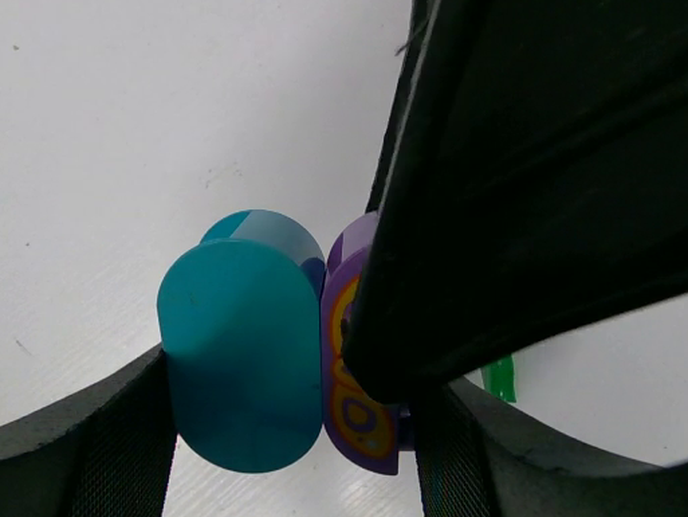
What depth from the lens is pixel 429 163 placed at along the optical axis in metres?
0.07

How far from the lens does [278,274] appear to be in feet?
0.38

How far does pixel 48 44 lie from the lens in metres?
0.36

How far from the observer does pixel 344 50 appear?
367 millimetres

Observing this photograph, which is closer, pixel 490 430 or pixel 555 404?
pixel 490 430

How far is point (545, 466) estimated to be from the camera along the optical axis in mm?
63

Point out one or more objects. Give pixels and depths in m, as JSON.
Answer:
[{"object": "purple brick", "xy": [356, 418], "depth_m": 0.122}]

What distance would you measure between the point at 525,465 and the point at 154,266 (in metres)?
0.32

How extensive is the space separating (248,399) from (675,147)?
98 millimetres

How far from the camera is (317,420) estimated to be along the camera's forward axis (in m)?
0.12

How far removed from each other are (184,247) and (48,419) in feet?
0.88

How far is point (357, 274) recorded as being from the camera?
0.380 feet

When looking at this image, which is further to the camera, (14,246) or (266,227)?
(14,246)

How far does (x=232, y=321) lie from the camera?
0.392 ft

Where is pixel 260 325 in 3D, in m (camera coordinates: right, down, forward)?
(-0.019, 0.015, 0.119)

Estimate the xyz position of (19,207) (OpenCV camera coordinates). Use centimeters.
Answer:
(-22.1, -3.5, 34.6)

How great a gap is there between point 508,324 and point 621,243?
1.9 centimetres

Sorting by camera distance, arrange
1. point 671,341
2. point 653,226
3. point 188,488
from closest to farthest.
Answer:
point 653,226, point 188,488, point 671,341
